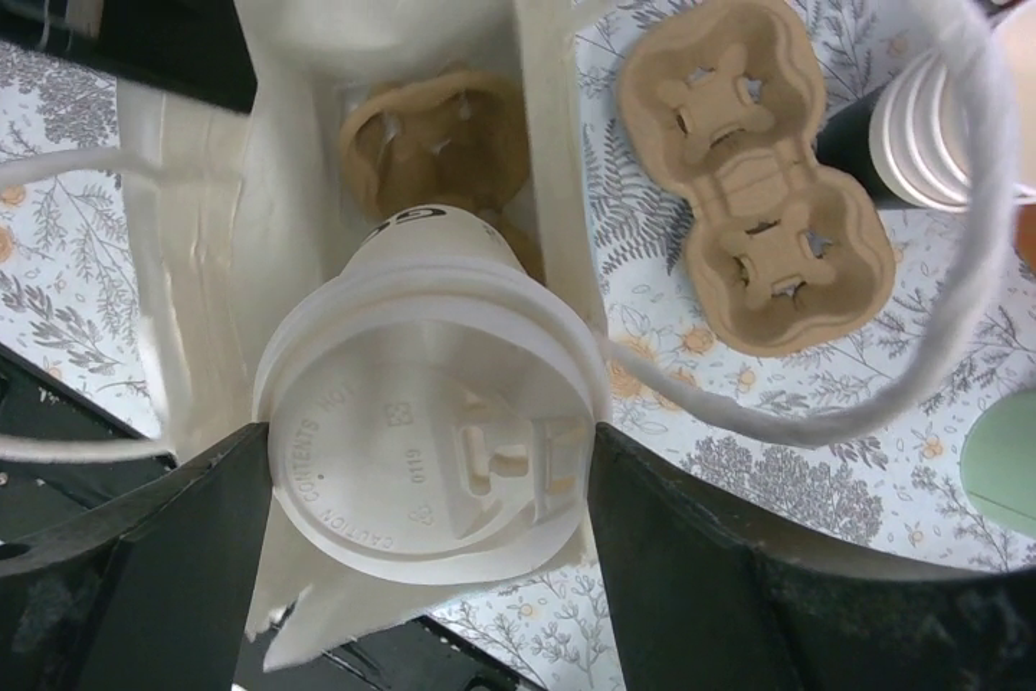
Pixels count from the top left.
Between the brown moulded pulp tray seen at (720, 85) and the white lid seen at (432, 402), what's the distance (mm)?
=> 373 mm
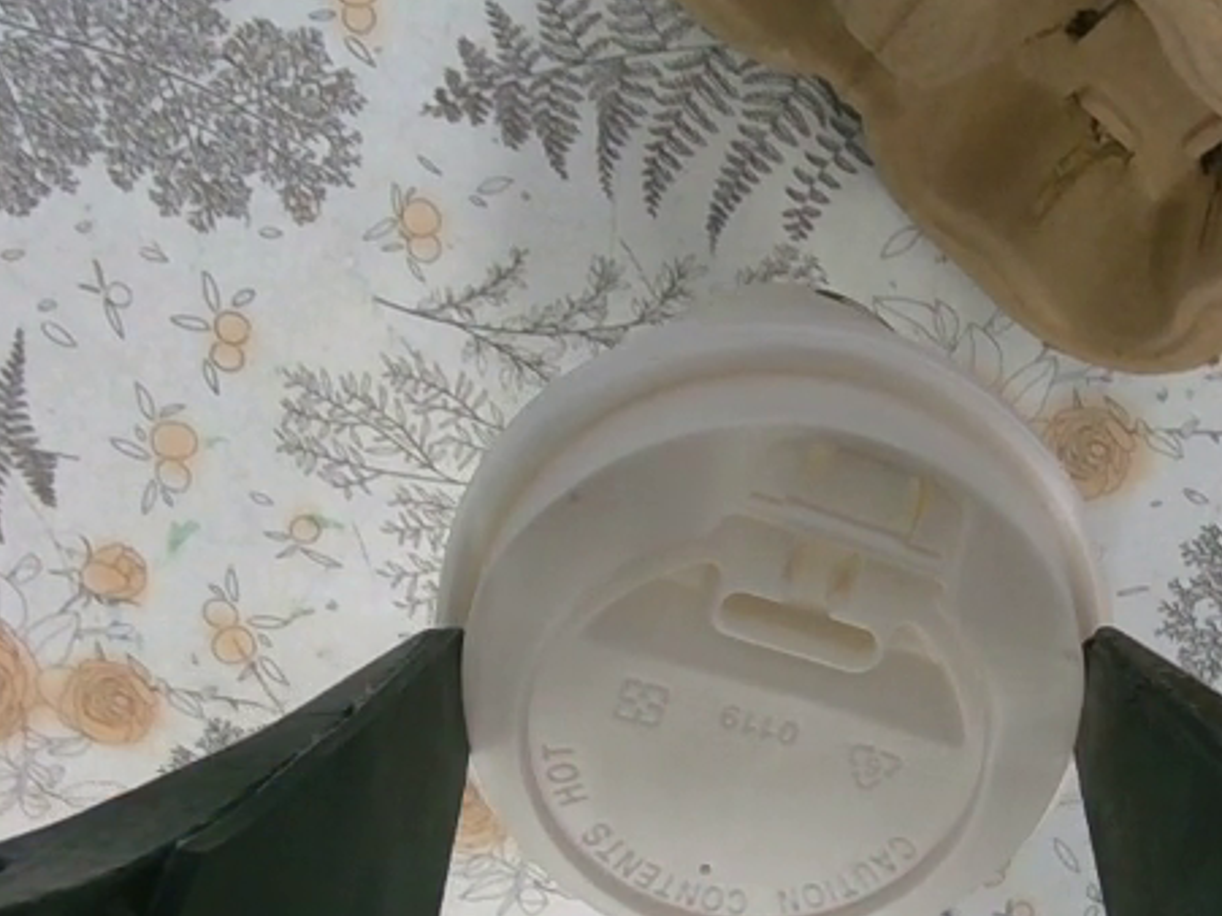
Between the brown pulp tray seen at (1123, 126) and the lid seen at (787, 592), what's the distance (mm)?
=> 205 mm
